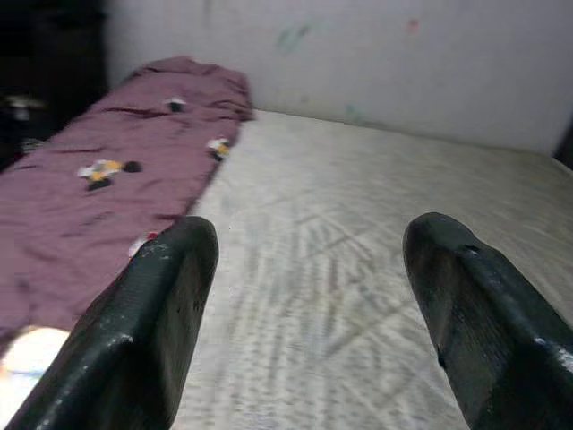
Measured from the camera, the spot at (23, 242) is 0.60 m away.
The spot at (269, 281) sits 0.64 m from the camera.
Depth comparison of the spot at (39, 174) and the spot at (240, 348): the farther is the spot at (39, 174).
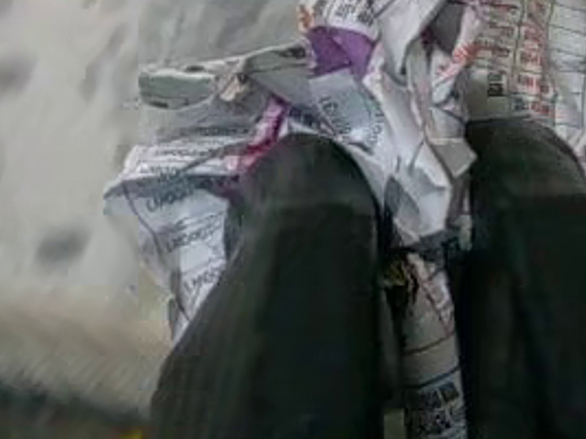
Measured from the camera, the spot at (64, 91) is 0.16 m away.
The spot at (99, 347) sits 0.14 m from the camera.
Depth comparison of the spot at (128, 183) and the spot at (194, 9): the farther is the spot at (194, 9).
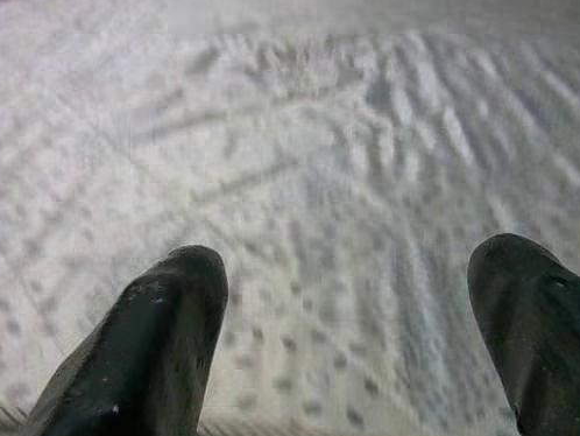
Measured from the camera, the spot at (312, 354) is 0.22 m away.
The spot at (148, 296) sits 0.08 m from the camera.
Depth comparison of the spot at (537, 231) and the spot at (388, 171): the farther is the spot at (388, 171).
